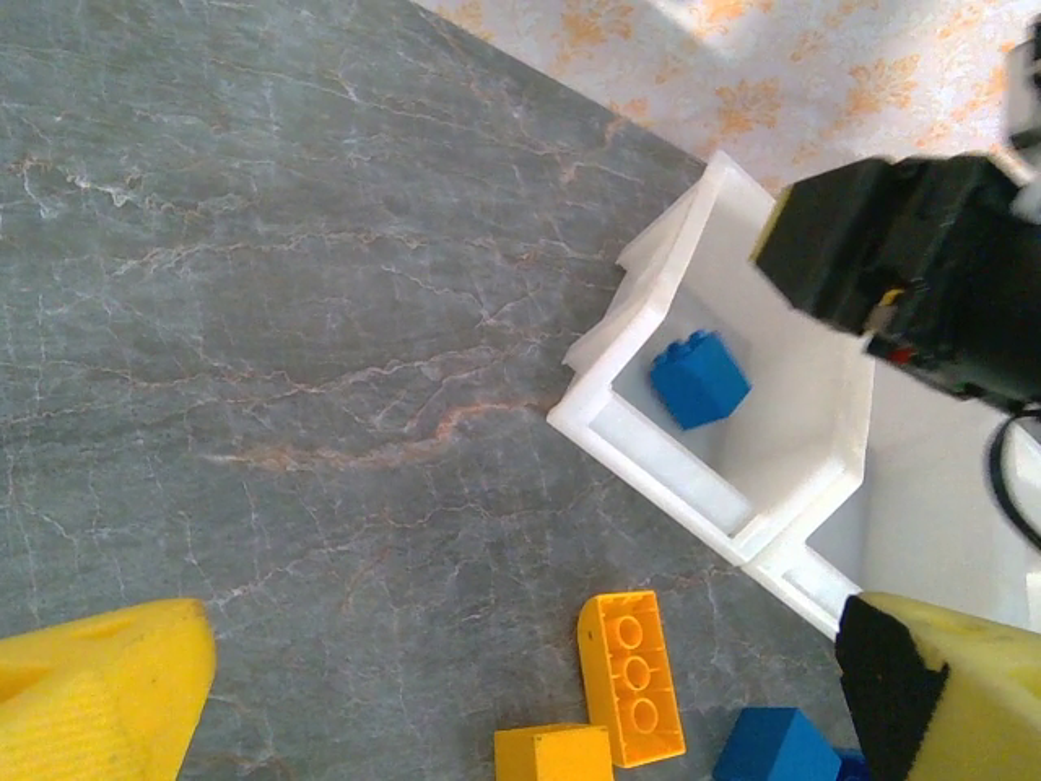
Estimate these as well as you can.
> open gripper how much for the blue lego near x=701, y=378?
46 mm
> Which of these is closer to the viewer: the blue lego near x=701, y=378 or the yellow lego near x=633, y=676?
the yellow lego
